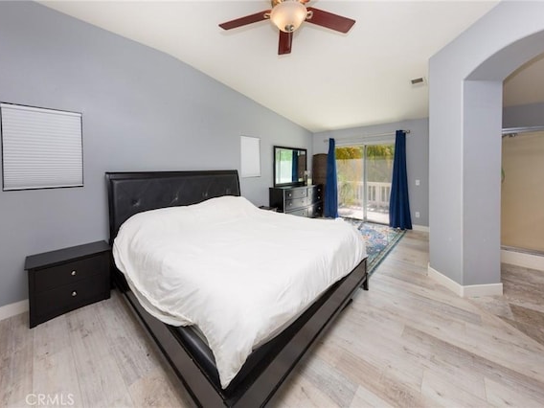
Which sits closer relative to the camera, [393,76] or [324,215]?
[393,76]

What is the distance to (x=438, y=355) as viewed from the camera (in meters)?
1.55

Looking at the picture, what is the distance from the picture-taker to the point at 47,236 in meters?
2.21

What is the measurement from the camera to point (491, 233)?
2240 millimetres

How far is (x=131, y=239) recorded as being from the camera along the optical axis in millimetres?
2089

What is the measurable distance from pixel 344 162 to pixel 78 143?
198 inches

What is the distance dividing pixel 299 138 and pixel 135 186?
379cm

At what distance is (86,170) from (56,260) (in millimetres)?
905

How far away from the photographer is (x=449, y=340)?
168 centimetres

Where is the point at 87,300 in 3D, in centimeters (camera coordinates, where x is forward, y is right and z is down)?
(222, -175, 91)

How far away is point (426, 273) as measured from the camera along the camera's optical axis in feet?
8.92

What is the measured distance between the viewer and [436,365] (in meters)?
1.48

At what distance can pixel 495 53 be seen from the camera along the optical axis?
181 centimetres

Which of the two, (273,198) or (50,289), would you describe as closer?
(50,289)

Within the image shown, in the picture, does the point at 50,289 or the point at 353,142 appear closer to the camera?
the point at 50,289

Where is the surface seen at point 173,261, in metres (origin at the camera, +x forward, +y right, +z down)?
(1.52, -0.64, 0.38)

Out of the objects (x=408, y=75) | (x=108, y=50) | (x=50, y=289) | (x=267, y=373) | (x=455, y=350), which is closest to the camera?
(x=267, y=373)

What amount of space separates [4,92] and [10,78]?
133 mm

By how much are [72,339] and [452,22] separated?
4142 mm

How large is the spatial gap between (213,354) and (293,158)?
4509 millimetres

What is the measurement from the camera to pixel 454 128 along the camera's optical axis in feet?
7.38

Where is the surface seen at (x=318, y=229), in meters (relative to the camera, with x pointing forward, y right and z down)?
(2.25, 0.46, 0.25)

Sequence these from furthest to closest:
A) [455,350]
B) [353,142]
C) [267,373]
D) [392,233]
[353,142]
[392,233]
[455,350]
[267,373]
